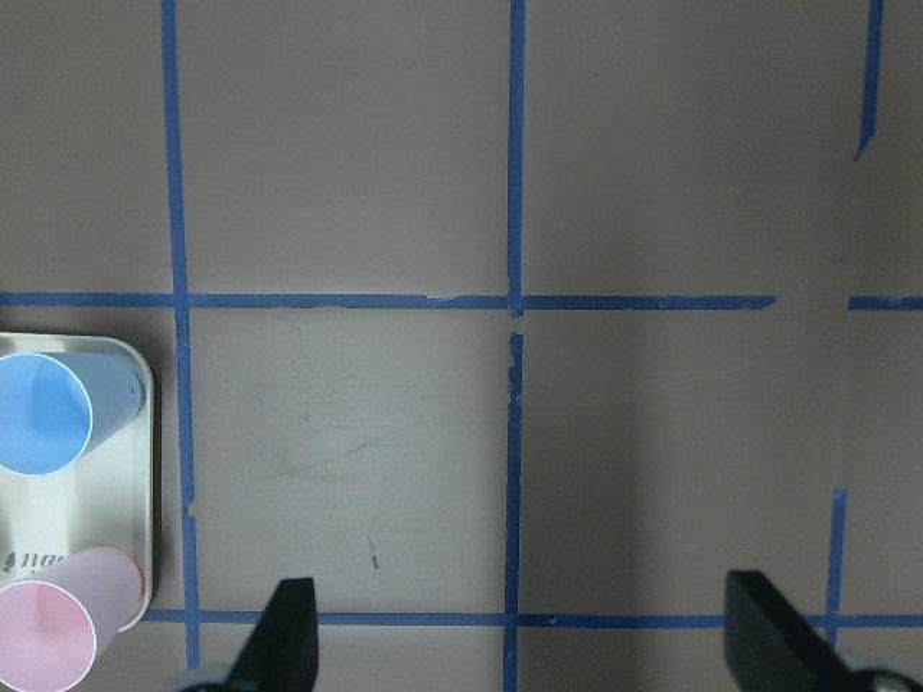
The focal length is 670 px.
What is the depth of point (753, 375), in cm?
48.4
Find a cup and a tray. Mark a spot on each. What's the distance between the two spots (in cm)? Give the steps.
Cup: at (65, 402), depth ≈ 46.2 cm
Tray: at (94, 503), depth ≈ 49.8 cm
Gap in the image plane ≈ 7.8 cm
Depth gap = 49.8 - 46.2 = 3.6 cm
Distance = sqrt(gap in the image plane^2 + depth gap^2) = sqrt(7.8^2 + 3.6^2) = 8.6 cm
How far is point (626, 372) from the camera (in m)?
0.485
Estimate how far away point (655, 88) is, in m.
0.464
